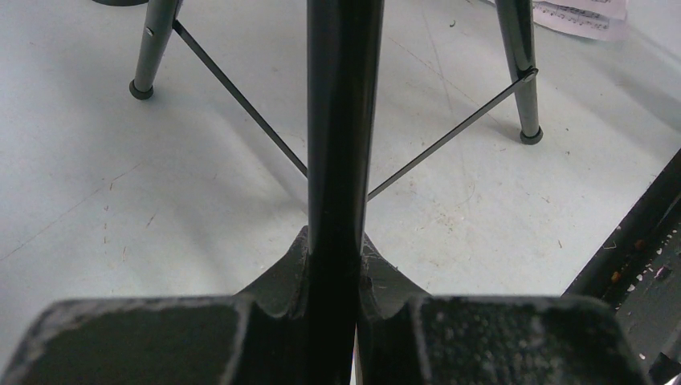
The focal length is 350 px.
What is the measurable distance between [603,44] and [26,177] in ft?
1.904

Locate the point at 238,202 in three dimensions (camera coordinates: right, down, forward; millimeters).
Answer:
(-85, 7, 283)

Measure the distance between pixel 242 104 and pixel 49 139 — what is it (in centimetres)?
16.6

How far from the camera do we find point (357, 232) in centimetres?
7.9

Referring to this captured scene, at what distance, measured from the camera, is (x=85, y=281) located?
251 millimetres

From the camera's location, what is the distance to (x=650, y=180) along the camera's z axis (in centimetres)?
31.8

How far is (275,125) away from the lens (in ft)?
1.030

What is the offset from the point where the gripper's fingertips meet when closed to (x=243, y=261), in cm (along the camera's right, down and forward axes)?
(-7.4, 3.4, 11.5)

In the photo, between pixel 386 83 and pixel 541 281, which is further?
pixel 386 83

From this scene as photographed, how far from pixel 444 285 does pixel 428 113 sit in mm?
161

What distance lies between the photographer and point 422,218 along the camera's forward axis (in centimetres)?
28.8

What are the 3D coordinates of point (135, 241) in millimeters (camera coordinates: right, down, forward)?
(-160, 36, 265)

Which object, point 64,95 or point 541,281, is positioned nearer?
point 541,281

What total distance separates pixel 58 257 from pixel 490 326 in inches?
12.66

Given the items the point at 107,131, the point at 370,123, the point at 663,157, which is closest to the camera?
the point at 370,123

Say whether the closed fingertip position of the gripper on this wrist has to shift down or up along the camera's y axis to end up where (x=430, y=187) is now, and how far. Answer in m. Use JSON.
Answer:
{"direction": "up", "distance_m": 0.024}

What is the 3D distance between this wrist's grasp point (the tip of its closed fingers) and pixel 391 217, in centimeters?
14.4

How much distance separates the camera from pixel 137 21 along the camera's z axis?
352 mm

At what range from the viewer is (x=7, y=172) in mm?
280

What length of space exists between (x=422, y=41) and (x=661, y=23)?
0.954 ft

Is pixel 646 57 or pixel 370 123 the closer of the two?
pixel 370 123

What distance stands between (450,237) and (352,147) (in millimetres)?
237

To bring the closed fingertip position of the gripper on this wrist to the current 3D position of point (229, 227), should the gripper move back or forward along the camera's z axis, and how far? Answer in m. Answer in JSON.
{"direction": "forward", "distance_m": 0.125}

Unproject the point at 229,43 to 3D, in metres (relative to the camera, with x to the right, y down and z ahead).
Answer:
(-0.115, -0.153, 0.348)

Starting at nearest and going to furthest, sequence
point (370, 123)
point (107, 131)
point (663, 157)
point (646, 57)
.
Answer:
point (370, 123) < point (107, 131) < point (663, 157) < point (646, 57)

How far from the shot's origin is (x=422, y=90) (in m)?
0.340

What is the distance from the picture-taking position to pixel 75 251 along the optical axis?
25.9 centimetres
